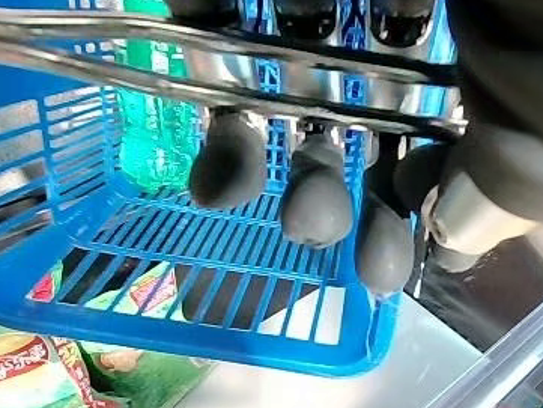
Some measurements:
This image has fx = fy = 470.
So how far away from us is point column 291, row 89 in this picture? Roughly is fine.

Approximately 122mm

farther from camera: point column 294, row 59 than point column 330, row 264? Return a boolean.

False

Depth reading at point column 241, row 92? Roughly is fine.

Approximately 122mm

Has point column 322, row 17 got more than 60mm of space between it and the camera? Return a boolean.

True

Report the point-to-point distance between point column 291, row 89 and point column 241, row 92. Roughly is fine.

Approximately 12mm

